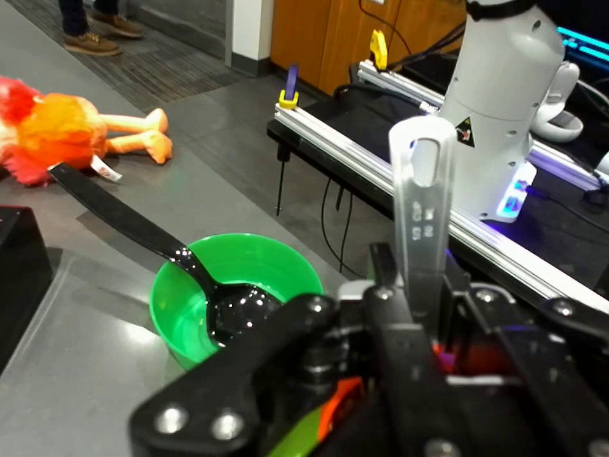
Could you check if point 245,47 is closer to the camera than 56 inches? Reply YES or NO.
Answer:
NO
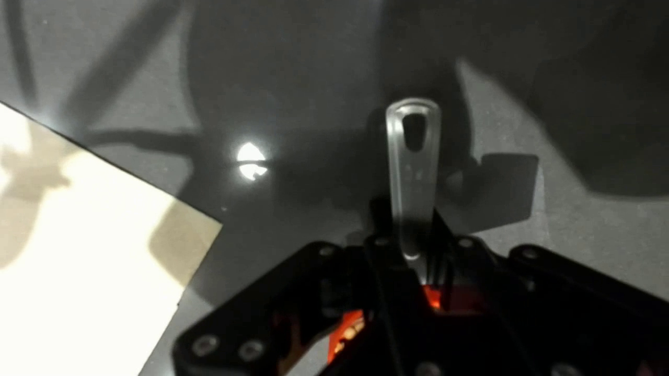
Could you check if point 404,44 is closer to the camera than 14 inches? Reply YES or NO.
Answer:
YES
